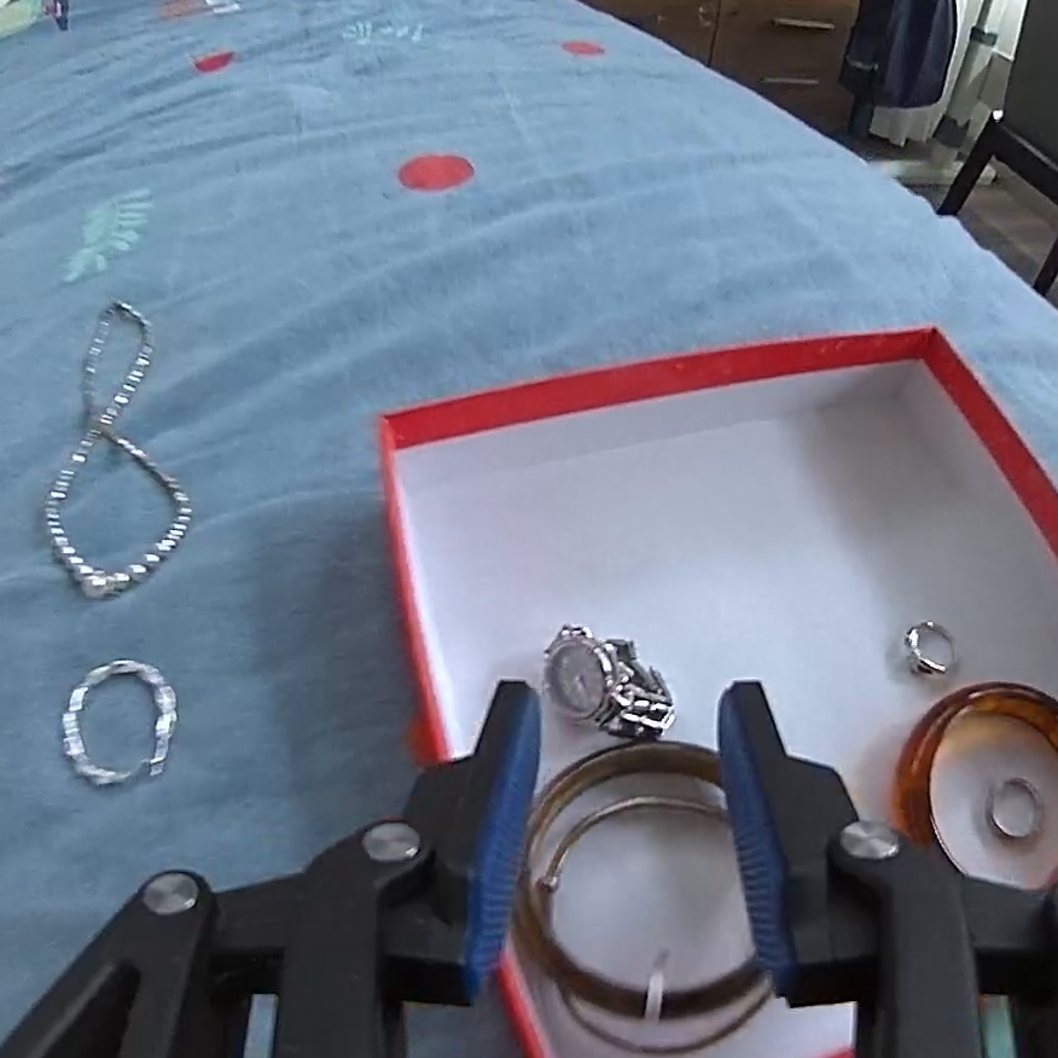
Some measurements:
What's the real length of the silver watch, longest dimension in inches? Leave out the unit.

1.5

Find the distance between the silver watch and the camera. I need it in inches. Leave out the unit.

7.8

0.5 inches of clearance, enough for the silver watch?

no

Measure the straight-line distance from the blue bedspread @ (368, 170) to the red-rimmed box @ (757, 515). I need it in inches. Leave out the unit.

12.2

